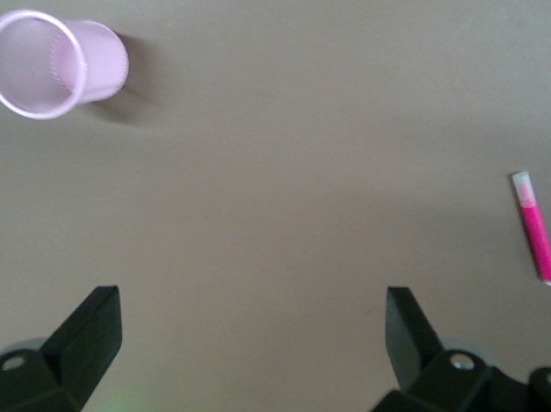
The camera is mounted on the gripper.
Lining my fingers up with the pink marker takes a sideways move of 267 mm right.
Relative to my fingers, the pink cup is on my left.
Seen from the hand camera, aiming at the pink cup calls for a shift up.
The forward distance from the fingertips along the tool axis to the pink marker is 297 mm.
